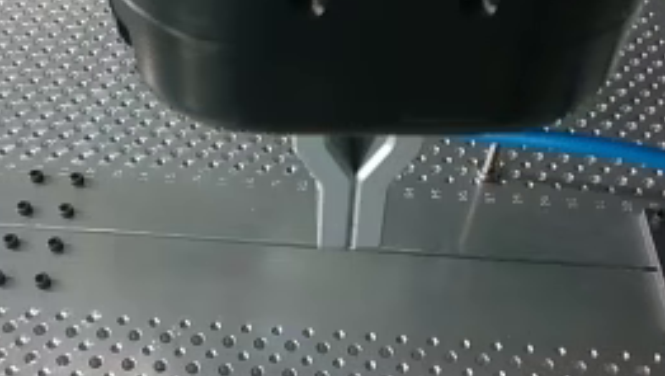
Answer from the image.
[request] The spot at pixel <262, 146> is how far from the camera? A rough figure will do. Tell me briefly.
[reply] In camera coordinates, the spot at pixel <262, 146> has a depth of 24 in.
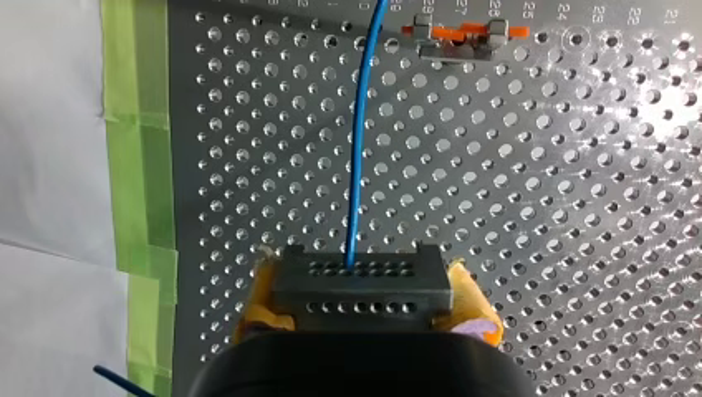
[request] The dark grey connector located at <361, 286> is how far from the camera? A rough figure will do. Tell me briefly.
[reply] In camera coordinates, the dark grey connector located at <361, 286> has a depth of 5 in.
